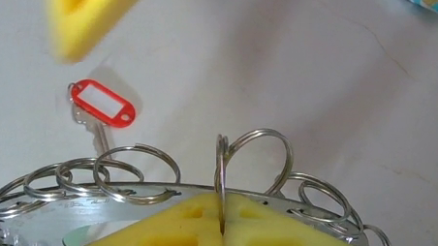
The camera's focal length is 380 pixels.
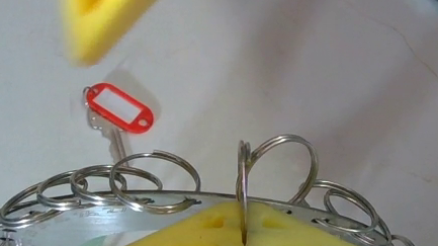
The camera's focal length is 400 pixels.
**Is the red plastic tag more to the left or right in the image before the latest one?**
left

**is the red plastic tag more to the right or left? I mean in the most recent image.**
left

